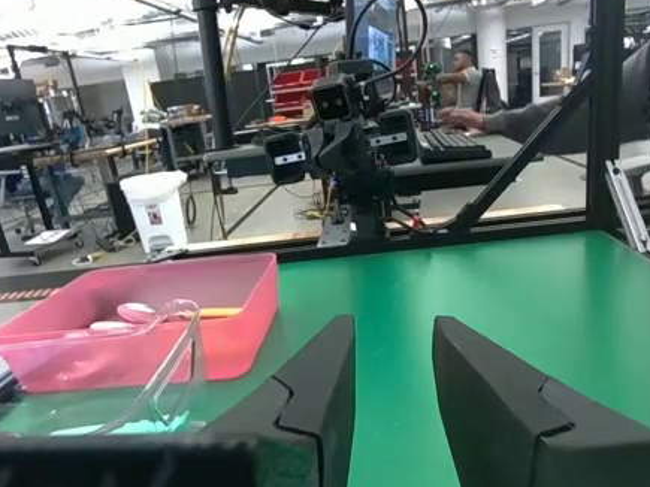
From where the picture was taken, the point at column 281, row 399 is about 6.7 cm away.
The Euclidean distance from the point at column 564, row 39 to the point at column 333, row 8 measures 410.2 cm.
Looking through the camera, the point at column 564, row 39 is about 443.7 cm away.
